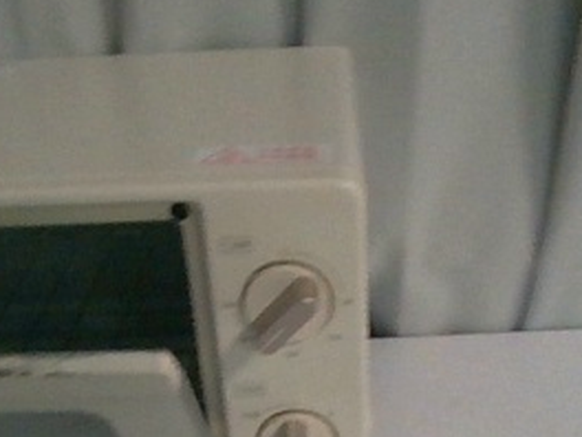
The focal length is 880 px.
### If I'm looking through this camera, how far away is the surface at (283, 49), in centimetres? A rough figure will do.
49

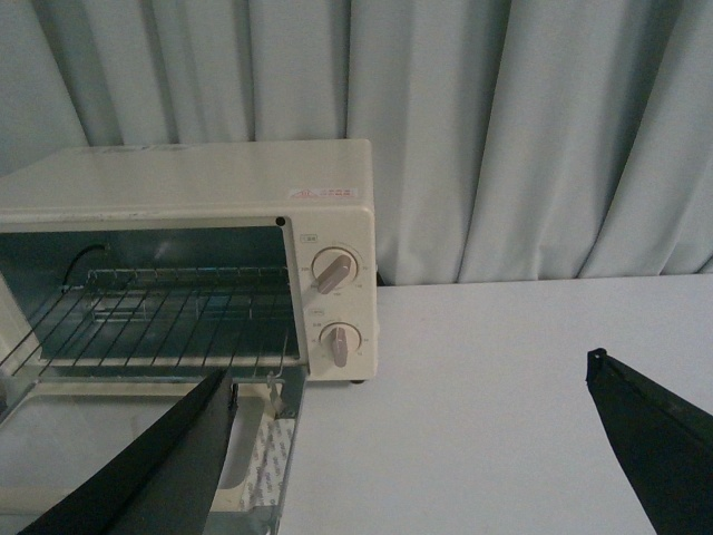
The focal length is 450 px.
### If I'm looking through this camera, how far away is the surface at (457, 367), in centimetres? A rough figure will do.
47

